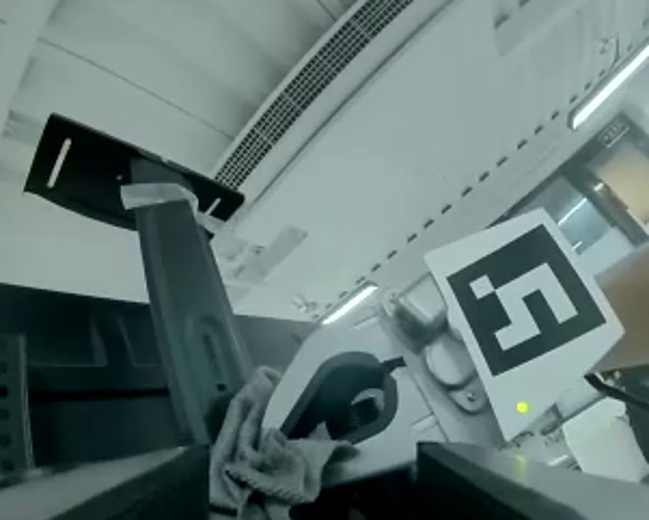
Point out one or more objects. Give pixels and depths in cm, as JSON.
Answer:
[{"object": "cloth", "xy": [272, 501], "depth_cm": 12.8}]

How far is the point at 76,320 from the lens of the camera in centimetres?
26.6

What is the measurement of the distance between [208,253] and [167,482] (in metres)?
0.259

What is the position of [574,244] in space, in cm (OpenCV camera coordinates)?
(275.4, -21.6, 312.9)

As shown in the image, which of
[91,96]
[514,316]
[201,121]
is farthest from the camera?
[201,121]

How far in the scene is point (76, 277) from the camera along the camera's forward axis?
5.523ft

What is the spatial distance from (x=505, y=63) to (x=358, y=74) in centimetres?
115.3

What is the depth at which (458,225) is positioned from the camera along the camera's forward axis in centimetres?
357.5

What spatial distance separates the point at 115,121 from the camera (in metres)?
1.223

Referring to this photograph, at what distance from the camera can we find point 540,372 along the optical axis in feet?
0.378

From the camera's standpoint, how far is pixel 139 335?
11.98 inches

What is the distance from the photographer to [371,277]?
3.881 meters

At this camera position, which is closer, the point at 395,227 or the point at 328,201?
the point at 328,201

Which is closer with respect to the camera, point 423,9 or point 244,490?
point 244,490

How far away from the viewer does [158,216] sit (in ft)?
0.909

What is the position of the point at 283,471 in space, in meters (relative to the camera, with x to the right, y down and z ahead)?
(-0.020, 0.102, 0.138)

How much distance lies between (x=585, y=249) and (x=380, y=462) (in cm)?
405.1

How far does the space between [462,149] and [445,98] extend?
48.02 inches
